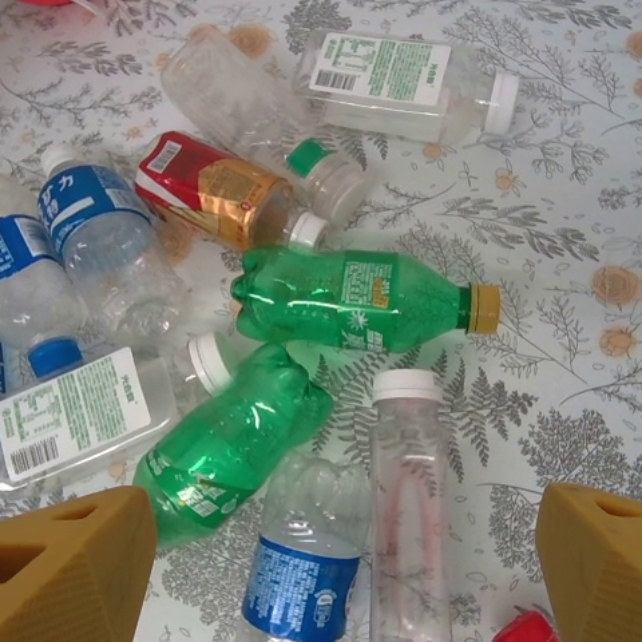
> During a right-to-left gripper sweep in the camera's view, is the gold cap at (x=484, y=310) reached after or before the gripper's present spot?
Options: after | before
before
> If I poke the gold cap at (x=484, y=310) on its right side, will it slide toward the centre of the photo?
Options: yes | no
yes
